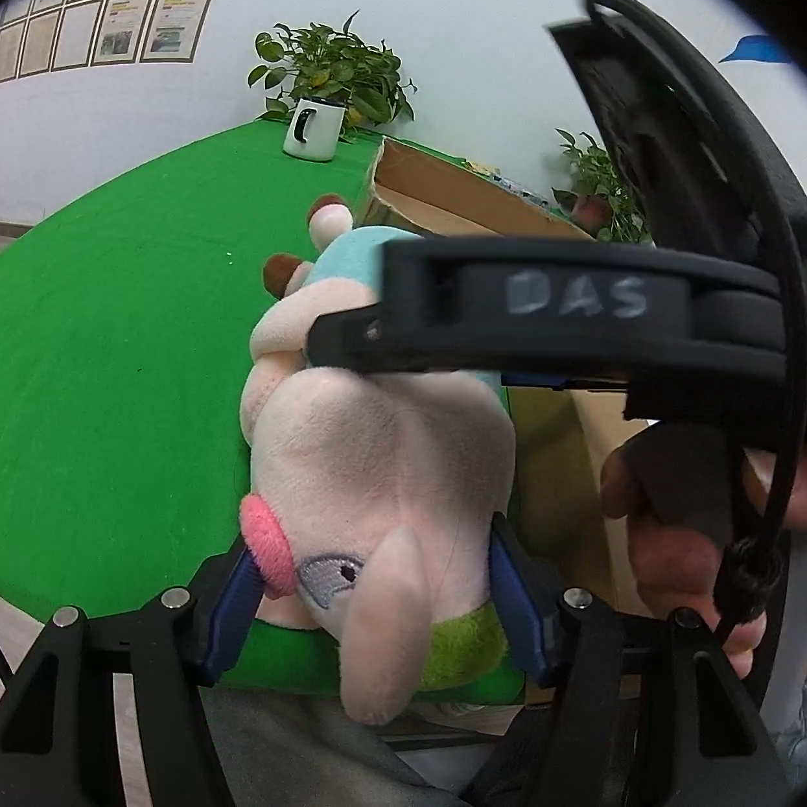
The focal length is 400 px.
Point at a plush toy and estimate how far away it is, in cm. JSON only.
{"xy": [380, 480], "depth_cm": 9.3}
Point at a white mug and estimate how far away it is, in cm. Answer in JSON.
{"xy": [312, 135], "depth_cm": 53.3}
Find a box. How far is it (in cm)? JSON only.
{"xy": [421, 194], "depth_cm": 53.9}
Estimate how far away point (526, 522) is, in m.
0.195
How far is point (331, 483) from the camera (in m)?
0.091
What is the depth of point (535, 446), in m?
0.216
